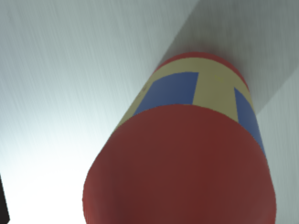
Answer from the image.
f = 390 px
In camera coordinates, the bottle @ <176, 208> has a depth of 86 millimetres.
In the real scene, the point at <53, 122> and the point at <21, 186> are separated by 48 millimetres, point to point.
The point at <158, 5> and the bottle @ <176, 208> are 127 millimetres apart.
